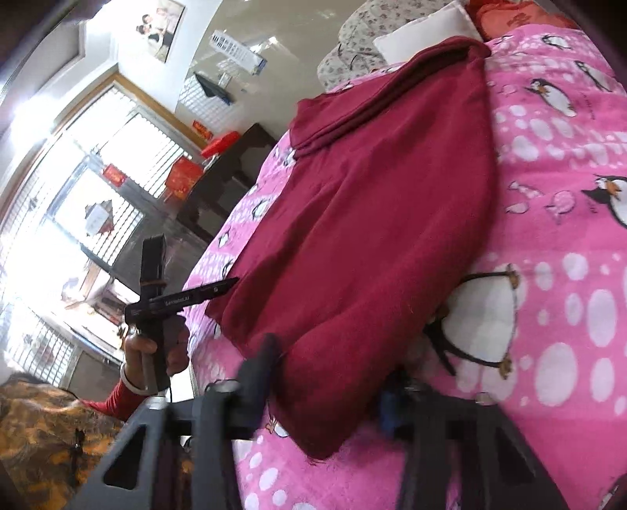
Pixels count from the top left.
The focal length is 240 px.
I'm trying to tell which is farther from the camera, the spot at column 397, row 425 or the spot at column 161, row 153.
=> the spot at column 161, row 153
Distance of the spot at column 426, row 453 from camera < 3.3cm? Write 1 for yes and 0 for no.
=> 0
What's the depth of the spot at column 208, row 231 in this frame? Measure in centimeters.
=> around 225.7cm
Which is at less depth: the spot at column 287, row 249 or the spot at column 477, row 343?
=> the spot at column 477, row 343
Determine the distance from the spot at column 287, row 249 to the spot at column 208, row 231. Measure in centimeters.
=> around 233.5cm
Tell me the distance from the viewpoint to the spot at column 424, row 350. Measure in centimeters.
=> around 10.5cm
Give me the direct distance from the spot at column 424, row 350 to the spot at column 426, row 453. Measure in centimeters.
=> around 6.0cm
